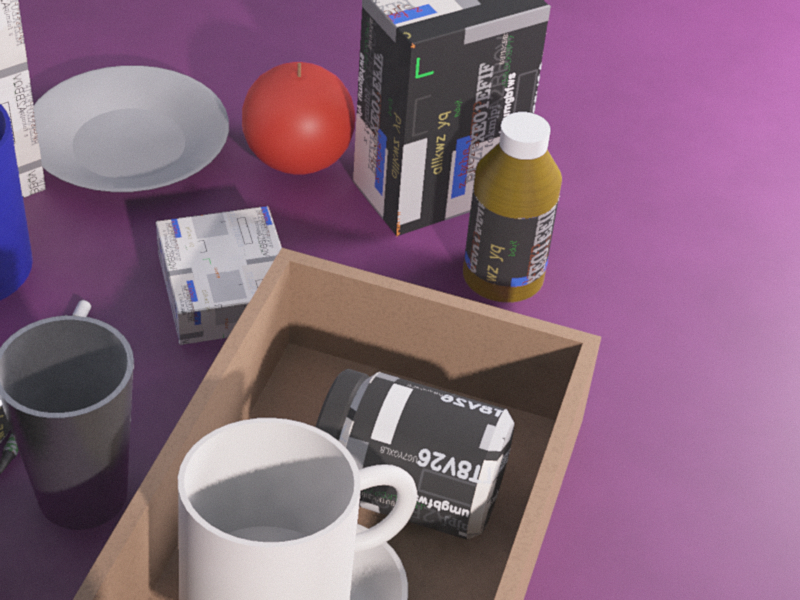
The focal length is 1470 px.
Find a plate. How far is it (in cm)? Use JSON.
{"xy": [129, 128], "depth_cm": 107.7}
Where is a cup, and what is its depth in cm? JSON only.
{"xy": [79, 442], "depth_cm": 76.3}
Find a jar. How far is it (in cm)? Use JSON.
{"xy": [423, 444], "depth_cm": 79.2}
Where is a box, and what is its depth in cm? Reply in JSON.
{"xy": [439, 98], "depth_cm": 94.7}
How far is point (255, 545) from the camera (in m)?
0.684
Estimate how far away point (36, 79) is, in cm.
111.8
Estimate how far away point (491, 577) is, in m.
0.819
